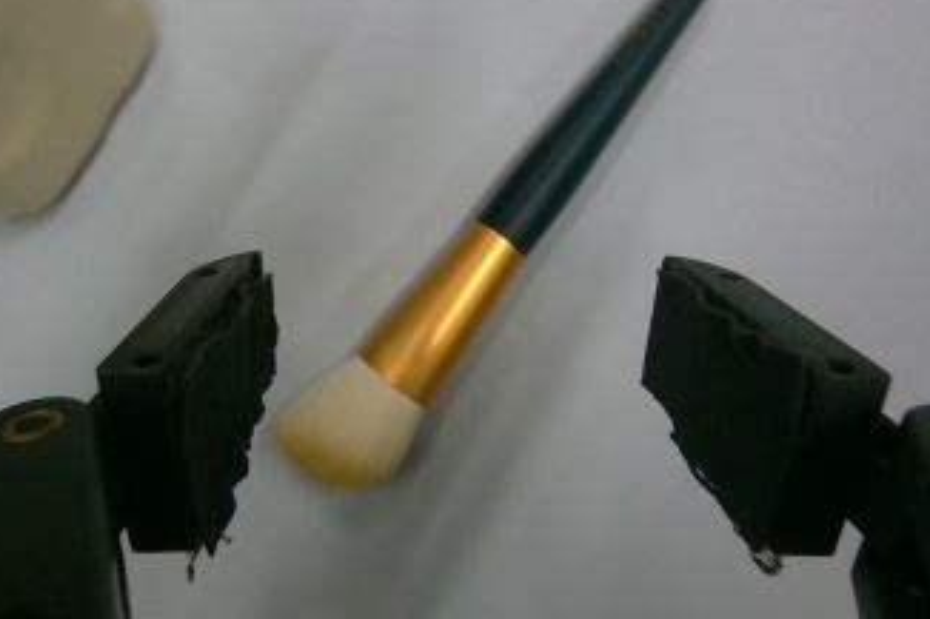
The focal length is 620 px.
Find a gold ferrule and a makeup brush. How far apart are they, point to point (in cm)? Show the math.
Gold ferrule: at (417, 343), depth ≈ 15.3 cm
Makeup brush: at (349, 420), depth ≈ 14.9 cm
Difference in the image plane ≈ 2.4 cm
Depth difference = 15.3 - 14.9 = 0.4 cm
Total distance = √(difference in the image plane² + depth difference²) = √(2.4² + 0.4²) = 2.4 cm
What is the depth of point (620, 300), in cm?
16.6
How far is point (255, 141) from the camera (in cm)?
18.0
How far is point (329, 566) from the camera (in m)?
0.165
